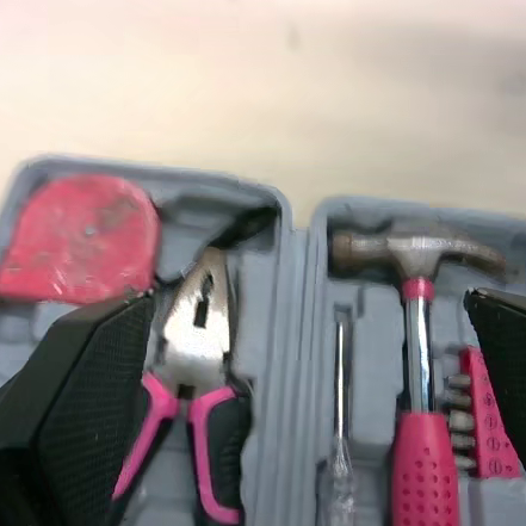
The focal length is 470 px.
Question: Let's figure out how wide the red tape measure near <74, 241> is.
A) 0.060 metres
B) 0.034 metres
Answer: A

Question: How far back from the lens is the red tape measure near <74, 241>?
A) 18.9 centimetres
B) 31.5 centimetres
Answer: A

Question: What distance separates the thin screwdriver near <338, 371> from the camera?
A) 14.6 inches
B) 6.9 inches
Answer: B

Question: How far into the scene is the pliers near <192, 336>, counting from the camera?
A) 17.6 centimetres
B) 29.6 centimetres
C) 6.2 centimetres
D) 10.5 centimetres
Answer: A

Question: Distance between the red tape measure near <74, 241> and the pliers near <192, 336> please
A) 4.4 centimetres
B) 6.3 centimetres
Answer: B

